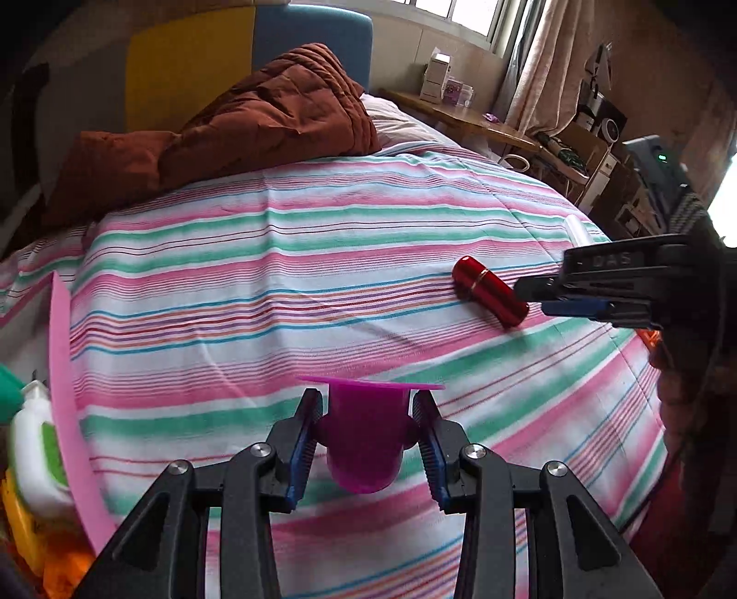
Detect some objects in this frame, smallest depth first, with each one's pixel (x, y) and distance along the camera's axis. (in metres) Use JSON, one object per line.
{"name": "red metallic bottle", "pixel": [469, 274], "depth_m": 0.217}
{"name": "wooden desk", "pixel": [467, 120], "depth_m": 0.698}
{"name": "white box", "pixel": [431, 91], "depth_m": 0.779}

